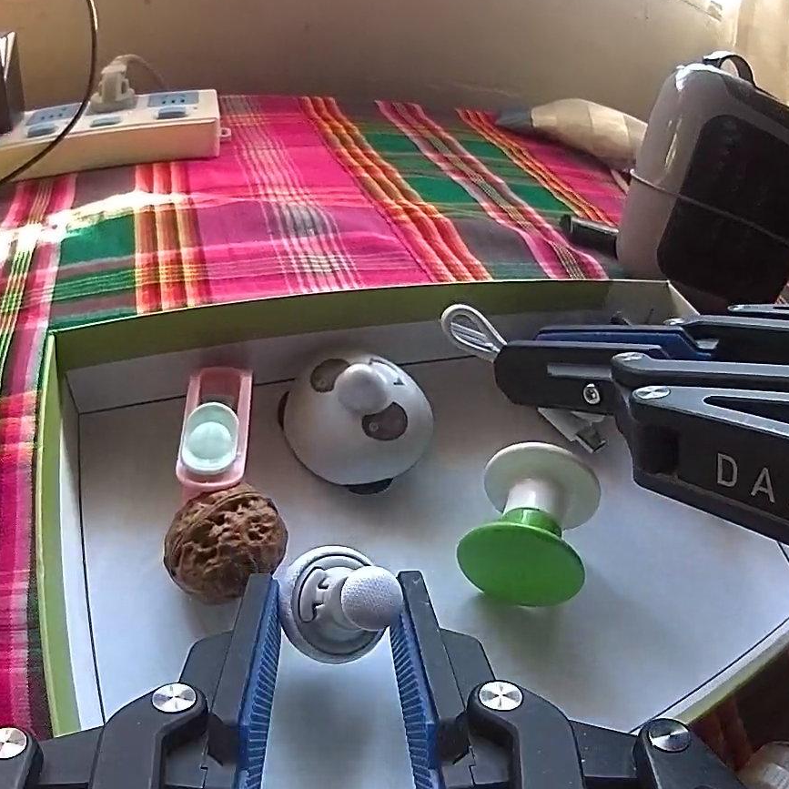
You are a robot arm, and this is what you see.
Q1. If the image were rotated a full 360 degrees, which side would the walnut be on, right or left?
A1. left

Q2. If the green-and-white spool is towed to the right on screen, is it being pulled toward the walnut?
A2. no

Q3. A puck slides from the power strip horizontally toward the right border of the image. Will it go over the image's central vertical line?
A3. yes

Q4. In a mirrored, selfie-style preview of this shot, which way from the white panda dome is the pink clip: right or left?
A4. right

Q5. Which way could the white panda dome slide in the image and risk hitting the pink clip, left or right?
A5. left

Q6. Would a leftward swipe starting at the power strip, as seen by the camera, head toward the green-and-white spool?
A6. no

